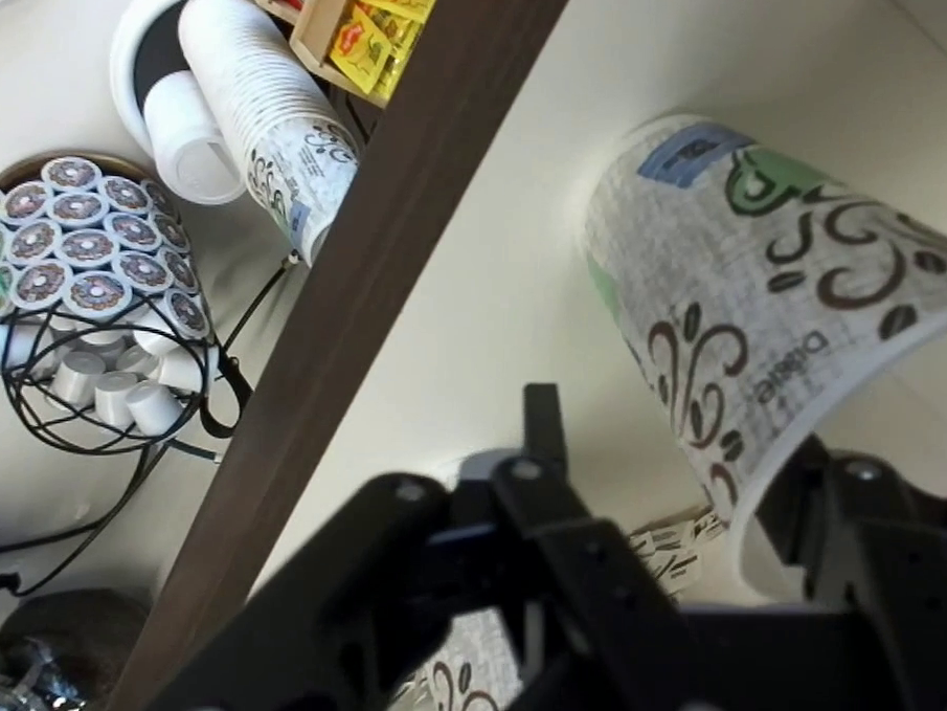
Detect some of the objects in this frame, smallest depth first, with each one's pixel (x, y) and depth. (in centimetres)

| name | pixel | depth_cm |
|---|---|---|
| yellow condiment packet | [360, 50] | 57.5 |
| coffee pod | [96, 296] | 63.1 |
| coffee pod | [41, 285] | 63.1 |
| coffee pod | [34, 242] | 65.7 |
| coffee pod | [93, 248] | 65.8 |
| coffee pod | [147, 274] | 66.6 |
| coffee pod | [71, 210] | 68.7 |
| coffee pod | [134, 232] | 69.4 |
| coffee pod | [28, 201] | 69.6 |
| coffee pod | [185, 279] | 71.5 |
| coffee pod | [111, 390] | 72.3 |
| coffee pod | [66, 174] | 72.6 |
| coffee pod | [155, 412] | 72.9 |
| coffee pod | [125, 195] | 73.2 |
| coffee pod | [174, 237] | 74.4 |

